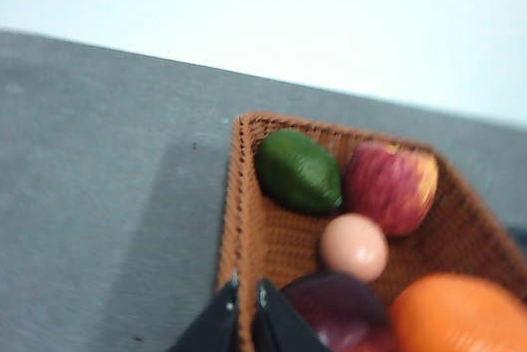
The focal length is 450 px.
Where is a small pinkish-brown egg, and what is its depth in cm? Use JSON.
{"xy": [355, 247], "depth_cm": 29.2}
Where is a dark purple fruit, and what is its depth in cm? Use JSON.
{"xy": [343, 321], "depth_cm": 20.6}
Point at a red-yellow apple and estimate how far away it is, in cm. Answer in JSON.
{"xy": [391, 186], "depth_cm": 33.8}
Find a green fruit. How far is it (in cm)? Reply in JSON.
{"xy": [299, 171], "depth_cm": 35.5}
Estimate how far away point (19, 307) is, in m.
0.259
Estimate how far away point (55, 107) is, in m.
0.484
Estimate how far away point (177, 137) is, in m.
0.481
